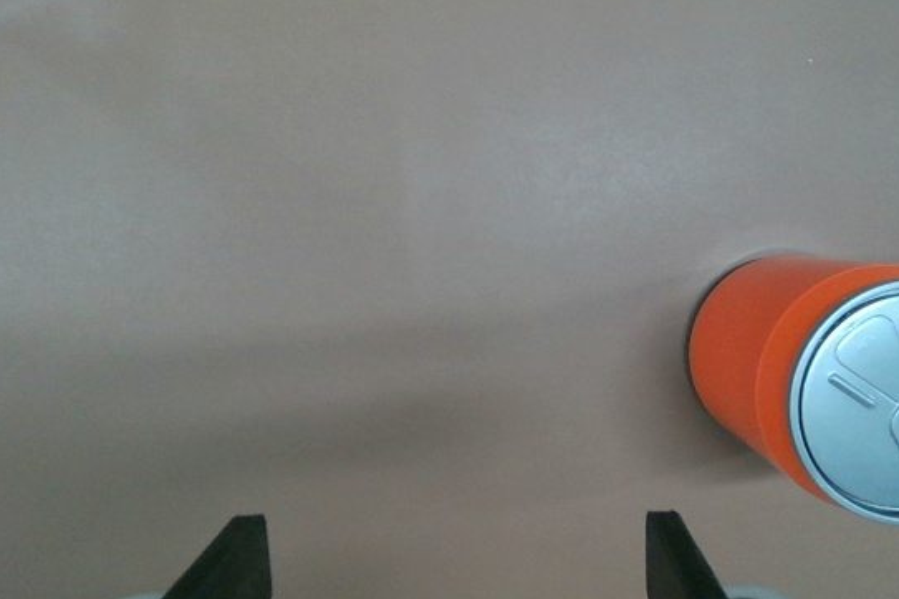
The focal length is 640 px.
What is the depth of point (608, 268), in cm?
60.5
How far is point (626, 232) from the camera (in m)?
0.602
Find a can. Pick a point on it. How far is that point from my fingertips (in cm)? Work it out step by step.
Where the fingertips would meet: at (458, 522), depth ≈ 16.4 cm
Can: at (873, 378), depth ≈ 41.3 cm
Forward = object depth − fingertip depth = 41.3 − 16.4 = 24.9 cm
Right of the fingertips ≈ 25.3 cm
Down from the fingertips ≈ -0.2 cm
Total distance = √(forward² + right² + down²) = √(24.9² + 25.3² + (-0.2)²) = 35.5 cm
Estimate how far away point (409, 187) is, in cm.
59.8
